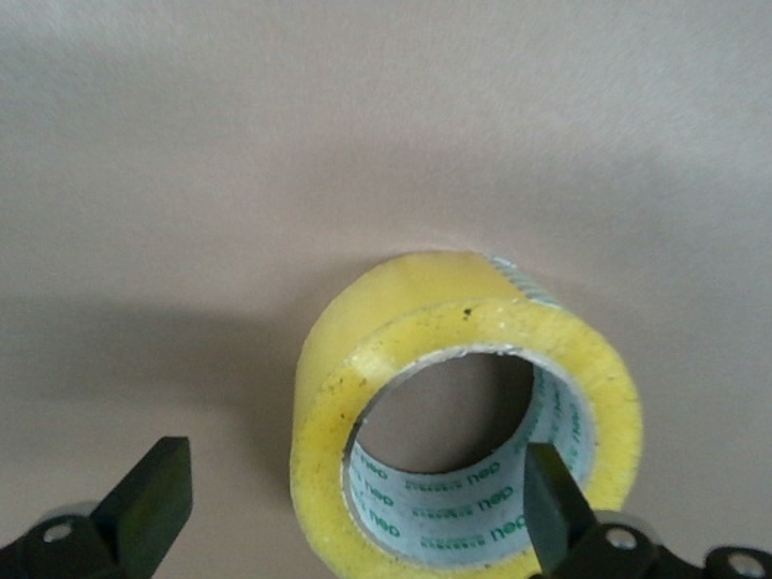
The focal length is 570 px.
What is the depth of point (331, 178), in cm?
18.5
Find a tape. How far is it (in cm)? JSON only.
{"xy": [407, 537], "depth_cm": 17.9}
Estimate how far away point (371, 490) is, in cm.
19.1
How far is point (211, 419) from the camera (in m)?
0.202
